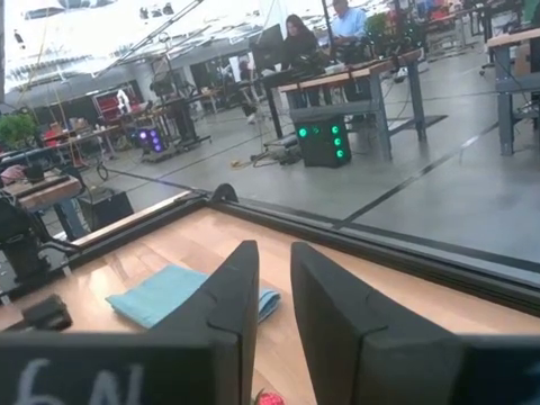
Tell me whether the teal cloth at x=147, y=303 sits left of the fingers. yes
